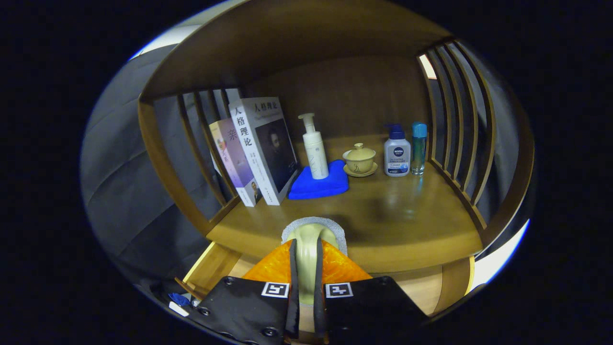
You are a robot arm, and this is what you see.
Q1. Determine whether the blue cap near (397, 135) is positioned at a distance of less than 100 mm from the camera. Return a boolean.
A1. false

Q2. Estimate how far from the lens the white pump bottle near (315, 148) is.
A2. 346 mm

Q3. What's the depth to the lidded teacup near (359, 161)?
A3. 338 mm

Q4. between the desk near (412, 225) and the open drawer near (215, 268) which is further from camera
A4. the open drawer

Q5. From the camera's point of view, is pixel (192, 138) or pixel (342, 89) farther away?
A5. pixel (342, 89)

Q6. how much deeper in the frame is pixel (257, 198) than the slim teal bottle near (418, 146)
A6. 85 mm

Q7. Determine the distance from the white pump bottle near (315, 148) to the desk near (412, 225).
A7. 265 mm

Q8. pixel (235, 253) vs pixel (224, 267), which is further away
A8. pixel (235, 253)

